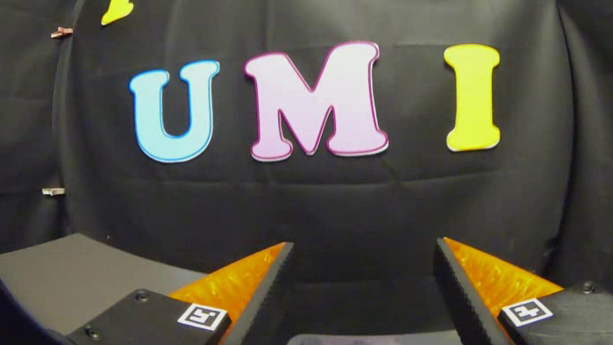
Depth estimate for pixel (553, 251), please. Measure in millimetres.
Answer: 603 mm
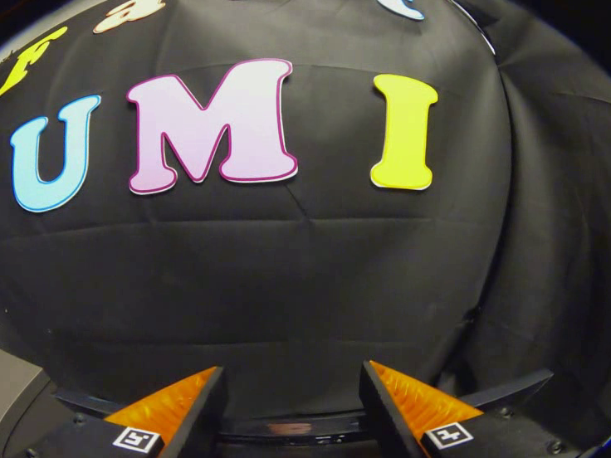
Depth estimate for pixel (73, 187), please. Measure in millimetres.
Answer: 448 mm
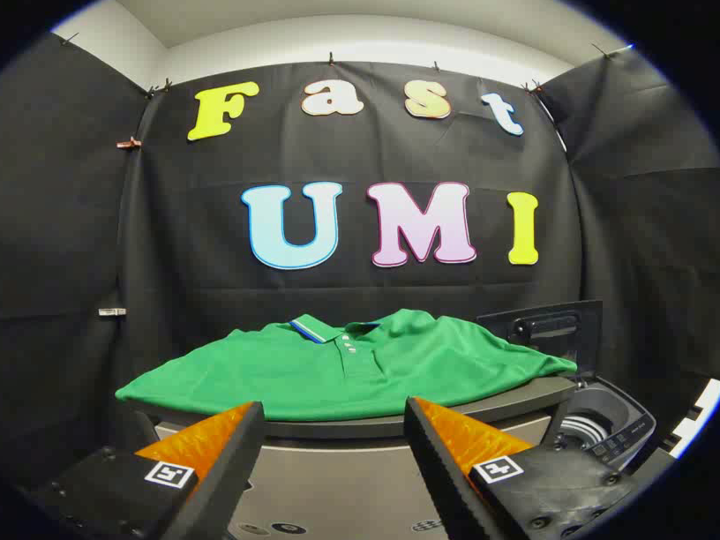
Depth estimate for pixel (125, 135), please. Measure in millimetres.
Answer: 754 mm
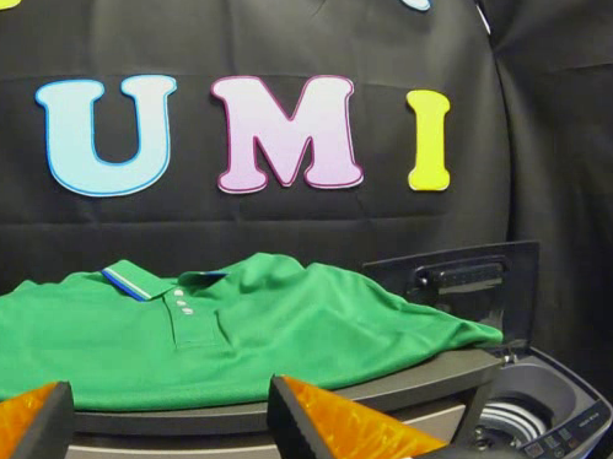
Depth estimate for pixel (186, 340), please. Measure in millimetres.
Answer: 271 mm
